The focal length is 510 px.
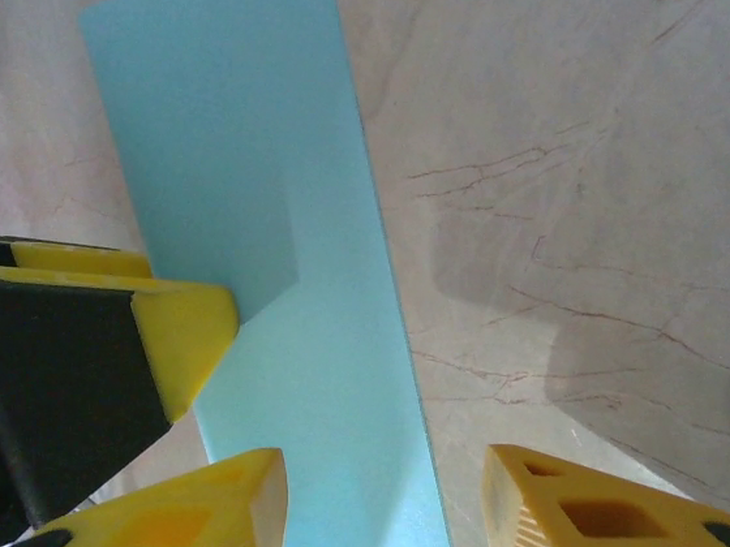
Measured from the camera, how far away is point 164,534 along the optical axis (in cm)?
7.3

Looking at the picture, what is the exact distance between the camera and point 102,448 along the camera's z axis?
0.118 meters

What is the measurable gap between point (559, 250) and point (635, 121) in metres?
0.025

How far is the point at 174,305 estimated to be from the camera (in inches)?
5.03

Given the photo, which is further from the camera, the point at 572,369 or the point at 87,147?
the point at 87,147

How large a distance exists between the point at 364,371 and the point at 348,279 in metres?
0.026

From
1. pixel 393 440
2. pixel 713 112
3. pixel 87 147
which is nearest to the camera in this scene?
pixel 713 112

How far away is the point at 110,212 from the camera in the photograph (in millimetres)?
226

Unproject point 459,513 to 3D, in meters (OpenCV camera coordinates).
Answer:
(0.024, 0.061, 0.128)

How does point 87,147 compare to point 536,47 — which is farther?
point 87,147

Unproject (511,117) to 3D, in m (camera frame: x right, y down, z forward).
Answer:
(0.026, -0.028, 0.092)

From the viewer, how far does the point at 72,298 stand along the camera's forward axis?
112 mm

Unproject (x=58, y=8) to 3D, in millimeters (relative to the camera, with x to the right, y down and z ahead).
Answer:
(-121, -105, 205)

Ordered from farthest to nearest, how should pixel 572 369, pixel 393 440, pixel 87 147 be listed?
pixel 87 147
pixel 393 440
pixel 572 369

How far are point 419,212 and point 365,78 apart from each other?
0.031 metres

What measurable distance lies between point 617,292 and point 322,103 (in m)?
0.077

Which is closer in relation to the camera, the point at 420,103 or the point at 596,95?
the point at 596,95

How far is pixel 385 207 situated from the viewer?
11.8 cm

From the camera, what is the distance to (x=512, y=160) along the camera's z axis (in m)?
0.094

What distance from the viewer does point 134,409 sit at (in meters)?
0.122

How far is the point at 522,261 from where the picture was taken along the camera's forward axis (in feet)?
0.321

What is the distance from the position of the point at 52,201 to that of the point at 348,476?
0.225m

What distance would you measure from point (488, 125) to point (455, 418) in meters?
0.067
